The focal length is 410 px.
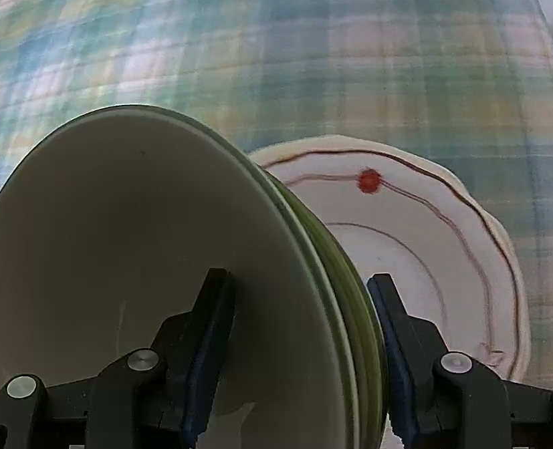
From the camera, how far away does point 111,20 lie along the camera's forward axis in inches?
14.36

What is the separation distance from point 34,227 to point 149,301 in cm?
4.4

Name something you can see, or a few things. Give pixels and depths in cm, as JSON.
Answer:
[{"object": "white scalloped plate", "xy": [442, 230], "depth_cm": 18.6}]

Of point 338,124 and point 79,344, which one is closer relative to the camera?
point 79,344

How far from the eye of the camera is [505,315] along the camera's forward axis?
163 millimetres

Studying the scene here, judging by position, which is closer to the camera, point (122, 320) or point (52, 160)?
point (52, 160)

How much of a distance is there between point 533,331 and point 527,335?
57mm

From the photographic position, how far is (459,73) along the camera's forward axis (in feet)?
0.833

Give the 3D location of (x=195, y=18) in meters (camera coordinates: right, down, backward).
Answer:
(-0.075, -0.182, -0.331)

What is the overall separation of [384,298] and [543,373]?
0.572 ft

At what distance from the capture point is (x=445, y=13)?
0.268 metres

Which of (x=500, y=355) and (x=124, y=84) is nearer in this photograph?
(x=500, y=355)

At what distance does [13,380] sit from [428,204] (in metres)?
0.180

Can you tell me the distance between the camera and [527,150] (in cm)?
22.8

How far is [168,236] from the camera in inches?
4.63

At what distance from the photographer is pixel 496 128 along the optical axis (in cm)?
23.7

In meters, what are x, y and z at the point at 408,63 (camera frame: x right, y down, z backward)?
(0.094, -0.113, -0.266)

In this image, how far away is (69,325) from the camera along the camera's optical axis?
0.411 ft
